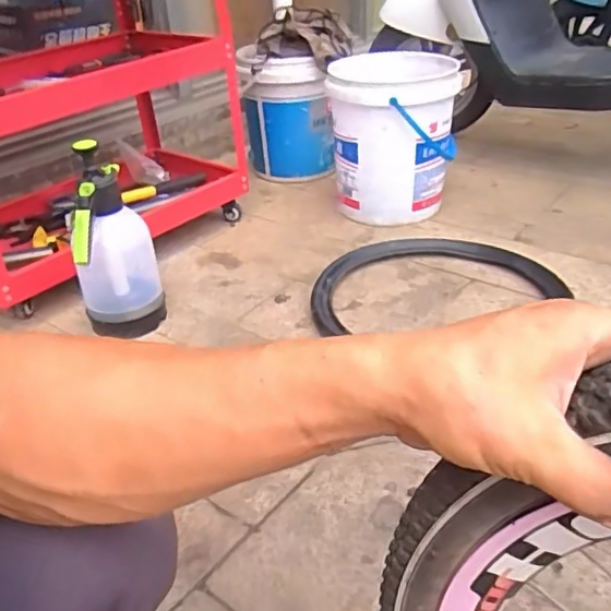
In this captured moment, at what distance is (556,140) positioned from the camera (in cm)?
185.4

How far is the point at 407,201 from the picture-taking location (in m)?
1.405

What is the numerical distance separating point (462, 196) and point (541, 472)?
1.492 metres

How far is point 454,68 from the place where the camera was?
1.358 meters

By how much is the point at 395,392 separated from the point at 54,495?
157 millimetres

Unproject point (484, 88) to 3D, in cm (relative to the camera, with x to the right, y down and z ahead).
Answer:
(46.3, -55.9, 166.1)

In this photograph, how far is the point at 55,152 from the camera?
145.2 cm

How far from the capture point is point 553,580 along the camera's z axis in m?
0.691

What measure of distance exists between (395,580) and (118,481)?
16.6cm

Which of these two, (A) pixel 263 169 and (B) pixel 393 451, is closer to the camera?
(B) pixel 393 451

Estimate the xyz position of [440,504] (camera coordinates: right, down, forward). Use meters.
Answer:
(0.064, 0.095, 0.301)

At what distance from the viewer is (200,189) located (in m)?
1.418

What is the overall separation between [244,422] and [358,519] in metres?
0.566

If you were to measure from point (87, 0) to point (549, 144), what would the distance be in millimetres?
1293

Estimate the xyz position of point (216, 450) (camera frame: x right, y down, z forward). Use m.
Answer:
(-0.038, 0.062, 0.269)

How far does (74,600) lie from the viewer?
1.013ft

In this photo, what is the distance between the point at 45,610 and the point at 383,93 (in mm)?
1145

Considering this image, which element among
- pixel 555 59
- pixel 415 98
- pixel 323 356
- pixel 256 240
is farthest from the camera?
pixel 555 59

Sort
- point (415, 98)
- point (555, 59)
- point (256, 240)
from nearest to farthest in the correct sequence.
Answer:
point (415, 98), point (256, 240), point (555, 59)

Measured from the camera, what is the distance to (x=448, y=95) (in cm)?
131.6

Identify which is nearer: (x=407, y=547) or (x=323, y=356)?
(x=323, y=356)

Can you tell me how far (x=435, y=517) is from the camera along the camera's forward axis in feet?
1.008

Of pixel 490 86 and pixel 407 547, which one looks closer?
pixel 407 547
